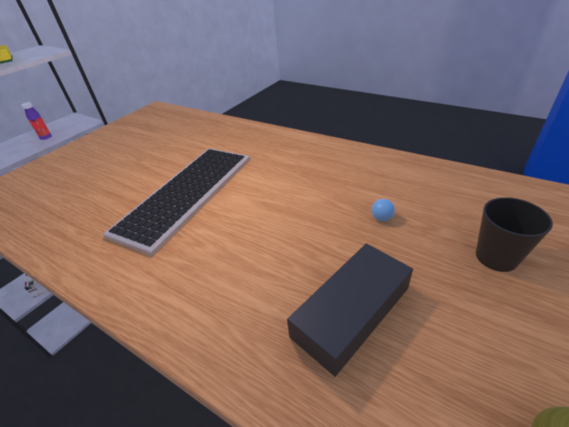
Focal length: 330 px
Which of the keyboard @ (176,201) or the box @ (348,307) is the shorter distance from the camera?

the box

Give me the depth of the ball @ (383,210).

0.612 m

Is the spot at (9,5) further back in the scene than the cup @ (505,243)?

yes

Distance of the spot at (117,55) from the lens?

2.342 m

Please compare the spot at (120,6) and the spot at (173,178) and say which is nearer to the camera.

the spot at (173,178)

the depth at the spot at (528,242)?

0.469 m

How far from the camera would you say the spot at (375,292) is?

0.461 m

